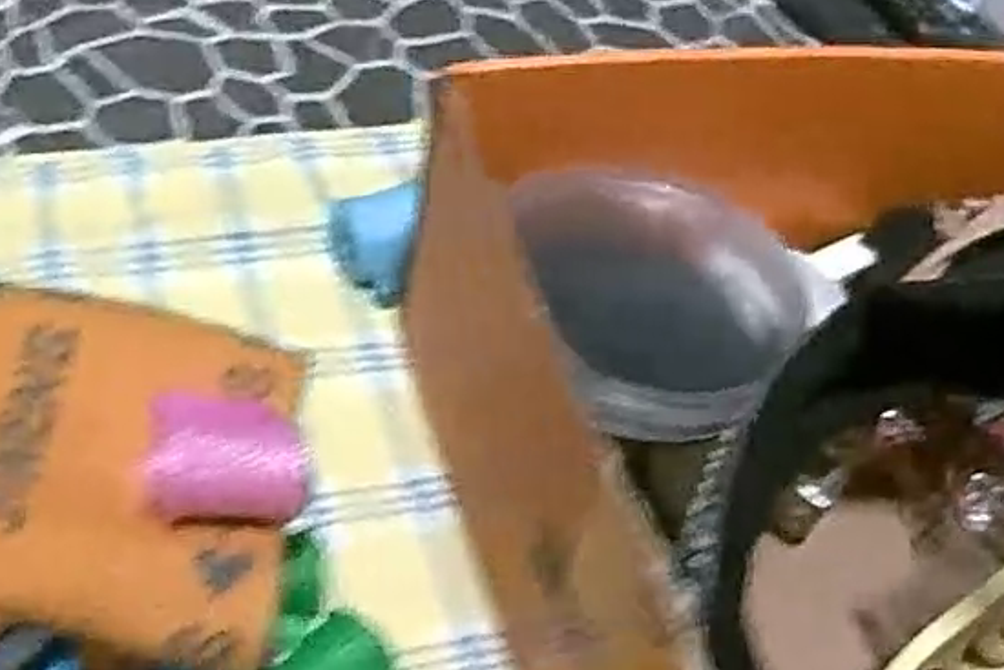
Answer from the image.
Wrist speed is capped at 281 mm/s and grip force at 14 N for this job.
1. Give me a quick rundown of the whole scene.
An open orange container holds a rounded grey item and a black-rimmed item with shiny bits, all on a yellow and blue checked cloth. Pink, blue and green roll-like objects are around it, with the pink one on a printed orange surface. A dark surface with a white net-like pattern is behind.
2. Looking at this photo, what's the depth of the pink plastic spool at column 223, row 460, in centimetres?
It's 22.7cm away.
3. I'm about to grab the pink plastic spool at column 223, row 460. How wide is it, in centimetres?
roughly 3.4cm
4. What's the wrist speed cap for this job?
The wrist speed cap is 281 mm/s.
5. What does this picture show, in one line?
A slightly blurry close view of an open orange container and some small colourful roll-like items on a checked cloth.
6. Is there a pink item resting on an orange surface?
Yes, a pink roll-like item is on the printed orange surface.
